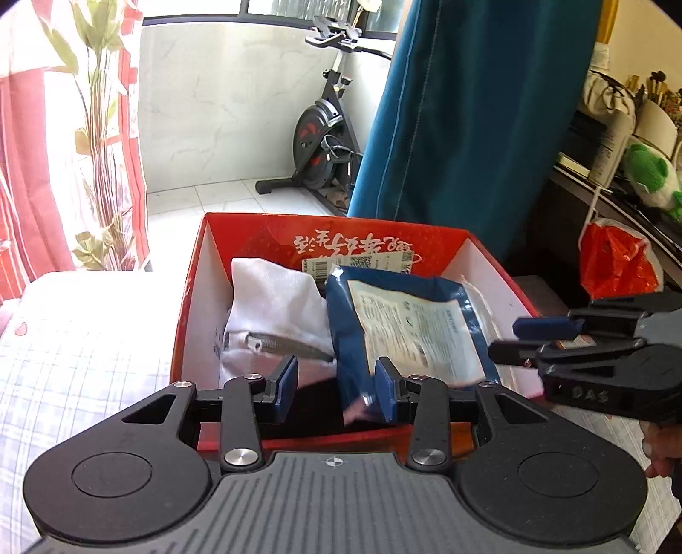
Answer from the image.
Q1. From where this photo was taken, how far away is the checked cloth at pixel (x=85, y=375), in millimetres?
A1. around 250 mm

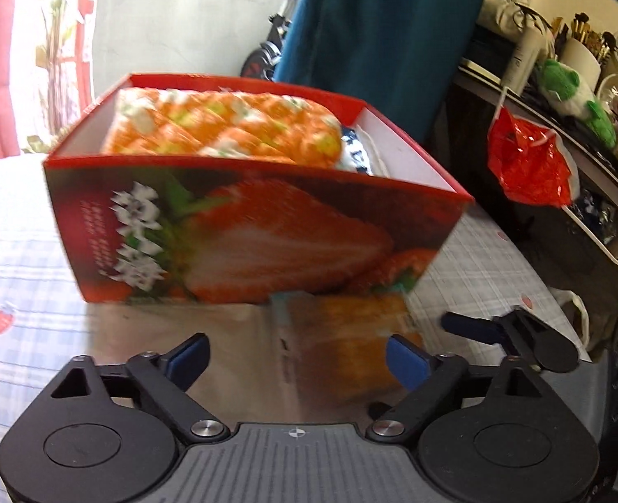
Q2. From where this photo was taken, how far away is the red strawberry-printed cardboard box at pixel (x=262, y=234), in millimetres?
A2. around 195 mm

